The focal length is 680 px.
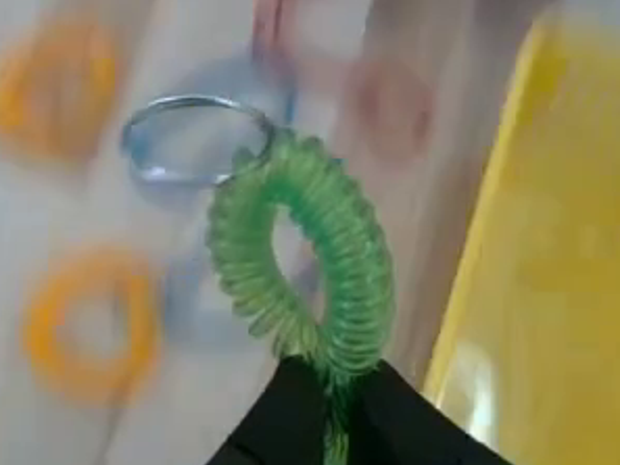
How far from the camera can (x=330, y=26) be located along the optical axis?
295mm

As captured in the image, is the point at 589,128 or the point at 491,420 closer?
the point at 491,420

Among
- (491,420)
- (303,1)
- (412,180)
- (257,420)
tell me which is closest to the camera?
(257,420)

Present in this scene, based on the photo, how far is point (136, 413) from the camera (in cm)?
23.9

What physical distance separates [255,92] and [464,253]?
107mm

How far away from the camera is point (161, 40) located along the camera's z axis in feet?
0.943

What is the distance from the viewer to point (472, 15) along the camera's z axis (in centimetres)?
30.2

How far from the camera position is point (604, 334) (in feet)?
0.846

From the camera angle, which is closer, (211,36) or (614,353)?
(614,353)

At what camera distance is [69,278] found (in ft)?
0.828

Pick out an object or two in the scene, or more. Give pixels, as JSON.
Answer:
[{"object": "green coiled band", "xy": [307, 278]}]

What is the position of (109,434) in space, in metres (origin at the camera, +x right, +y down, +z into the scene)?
(-0.073, 0.073, 0.236)

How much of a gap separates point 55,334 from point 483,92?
19.8cm

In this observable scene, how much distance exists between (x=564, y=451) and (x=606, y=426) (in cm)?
1.8

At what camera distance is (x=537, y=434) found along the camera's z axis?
0.245 metres

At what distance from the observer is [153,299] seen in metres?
0.252

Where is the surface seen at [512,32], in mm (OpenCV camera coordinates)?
(86, -85, 301)

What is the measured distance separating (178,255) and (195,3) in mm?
114
